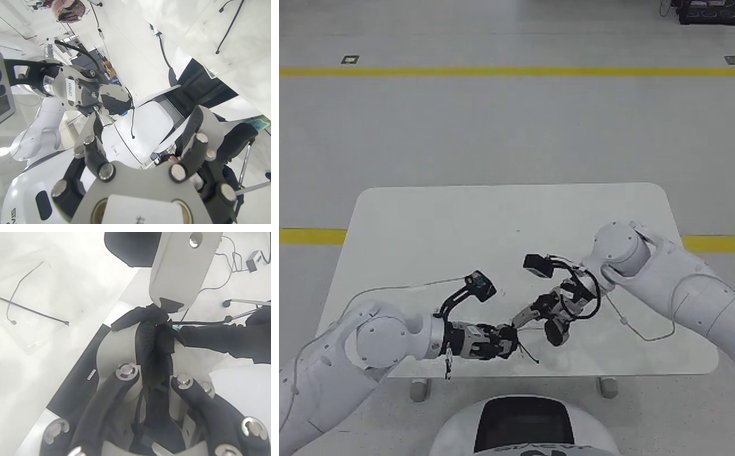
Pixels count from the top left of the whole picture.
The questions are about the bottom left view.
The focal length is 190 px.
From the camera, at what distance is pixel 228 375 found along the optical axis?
0.320 meters

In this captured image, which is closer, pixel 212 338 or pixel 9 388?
pixel 9 388

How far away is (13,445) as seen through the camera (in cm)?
25.6

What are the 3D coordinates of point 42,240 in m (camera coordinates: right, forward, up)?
(-0.122, 0.273, 0.141)

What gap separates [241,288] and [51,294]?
192.6cm

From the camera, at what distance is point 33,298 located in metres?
0.267

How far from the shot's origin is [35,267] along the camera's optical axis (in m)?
0.268

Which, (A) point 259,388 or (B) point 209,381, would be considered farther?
(A) point 259,388

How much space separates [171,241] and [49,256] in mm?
247

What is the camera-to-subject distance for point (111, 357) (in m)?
0.093

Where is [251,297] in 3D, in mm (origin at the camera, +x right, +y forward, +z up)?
(1192, 1838, 477)

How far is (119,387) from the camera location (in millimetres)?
81

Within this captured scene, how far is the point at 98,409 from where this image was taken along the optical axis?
79 millimetres

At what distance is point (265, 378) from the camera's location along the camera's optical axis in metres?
0.272

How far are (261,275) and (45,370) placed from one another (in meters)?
2.420

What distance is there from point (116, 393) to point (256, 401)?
0.253 meters

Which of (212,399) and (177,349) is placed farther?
(177,349)
